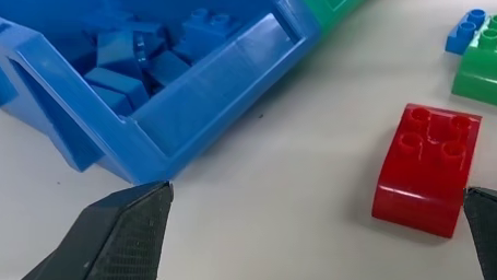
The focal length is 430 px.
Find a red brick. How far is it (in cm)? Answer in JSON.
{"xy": [427, 166], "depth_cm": 16.6}
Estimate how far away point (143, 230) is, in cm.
8.3
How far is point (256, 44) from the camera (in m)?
0.197
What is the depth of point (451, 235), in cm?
16.5
